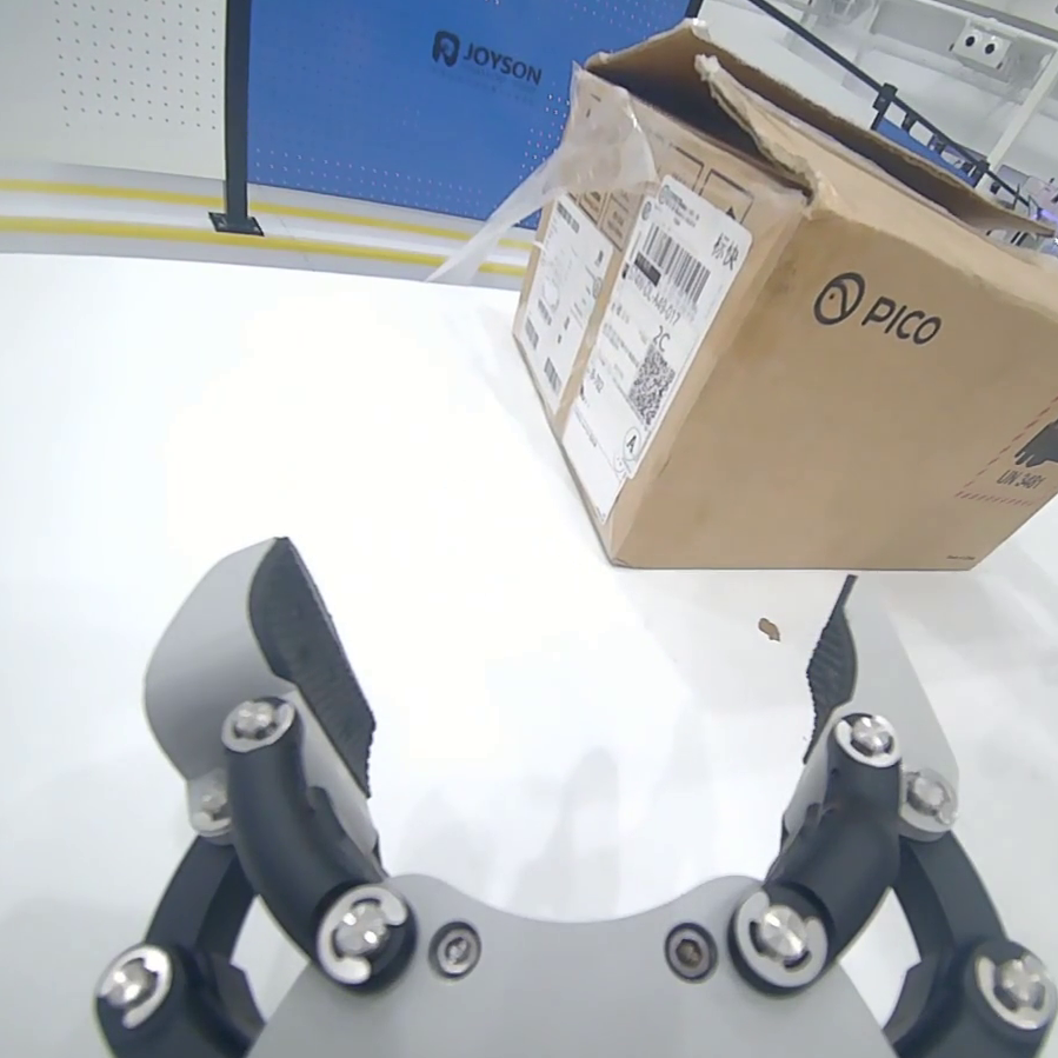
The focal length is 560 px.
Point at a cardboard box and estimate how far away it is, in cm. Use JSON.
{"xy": [787, 354], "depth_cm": 21.3}
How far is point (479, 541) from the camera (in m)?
0.260
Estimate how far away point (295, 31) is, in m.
1.467
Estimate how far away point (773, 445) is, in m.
0.245
